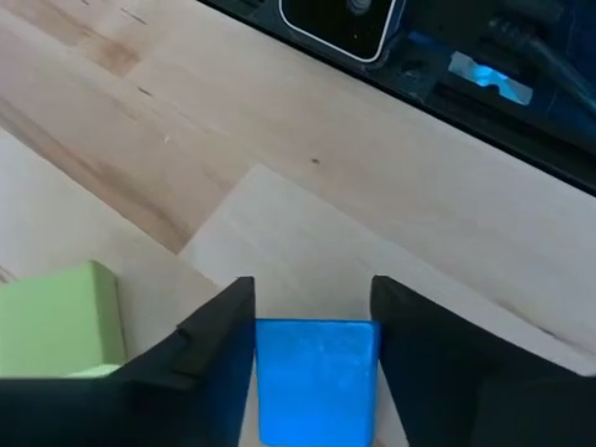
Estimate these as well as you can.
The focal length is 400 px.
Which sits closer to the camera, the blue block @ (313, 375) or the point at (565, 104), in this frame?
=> The blue block @ (313, 375) is in front.
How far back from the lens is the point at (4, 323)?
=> Roughly 10.7 centimeters from the viewpoint.
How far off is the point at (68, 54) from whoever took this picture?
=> 16.6 centimeters.
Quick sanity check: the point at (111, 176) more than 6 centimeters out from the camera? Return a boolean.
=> True
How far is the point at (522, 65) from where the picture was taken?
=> That's 13.4 centimeters.
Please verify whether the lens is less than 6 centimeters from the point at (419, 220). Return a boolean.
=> False
